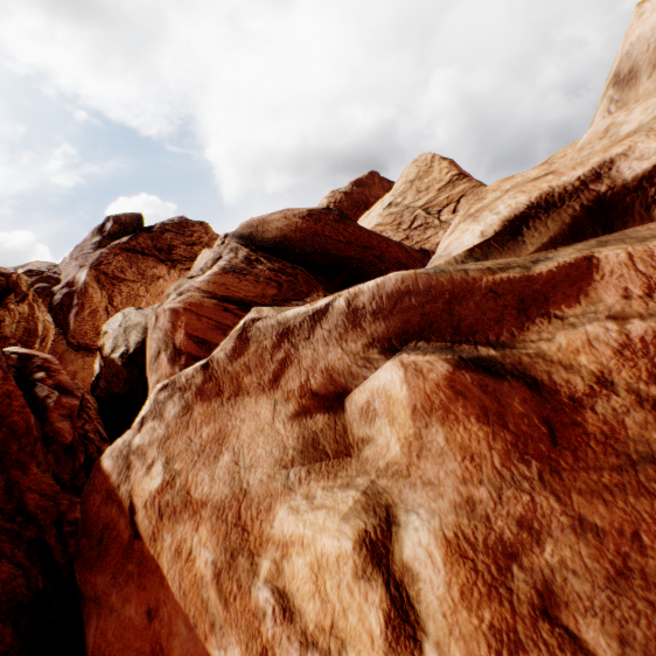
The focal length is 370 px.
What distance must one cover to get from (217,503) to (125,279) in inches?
1289

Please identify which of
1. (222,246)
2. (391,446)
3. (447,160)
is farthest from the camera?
(447,160)

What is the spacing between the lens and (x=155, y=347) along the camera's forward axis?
359 inches

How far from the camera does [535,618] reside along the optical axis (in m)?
2.72

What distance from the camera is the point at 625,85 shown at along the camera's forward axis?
167 inches

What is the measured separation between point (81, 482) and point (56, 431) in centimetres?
136

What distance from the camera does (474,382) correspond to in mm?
3406

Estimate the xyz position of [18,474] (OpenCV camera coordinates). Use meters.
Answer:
(-5.24, 2.46, 6.34)

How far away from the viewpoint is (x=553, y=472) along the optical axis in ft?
9.70

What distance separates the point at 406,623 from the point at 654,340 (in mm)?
2940

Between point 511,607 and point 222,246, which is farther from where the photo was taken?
point 222,246

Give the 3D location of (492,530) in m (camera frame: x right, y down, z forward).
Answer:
(1.28, 1.58, 3.00)

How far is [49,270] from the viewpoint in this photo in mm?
39025

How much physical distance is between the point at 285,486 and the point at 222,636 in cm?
146

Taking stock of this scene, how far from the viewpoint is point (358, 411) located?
4296 millimetres

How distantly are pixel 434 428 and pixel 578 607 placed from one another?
146 centimetres

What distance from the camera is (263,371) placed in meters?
5.33

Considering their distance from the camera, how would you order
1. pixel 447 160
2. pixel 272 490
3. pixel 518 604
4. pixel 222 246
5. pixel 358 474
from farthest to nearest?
pixel 447 160
pixel 222 246
pixel 272 490
pixel 358 474
pixel 518 604

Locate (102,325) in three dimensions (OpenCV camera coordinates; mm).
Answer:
(-18418, -294, 30232)

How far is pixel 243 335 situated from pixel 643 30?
5.92 meters

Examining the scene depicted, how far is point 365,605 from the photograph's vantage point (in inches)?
127

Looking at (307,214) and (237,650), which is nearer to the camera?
(237,650)

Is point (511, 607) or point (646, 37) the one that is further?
point (646, 37)
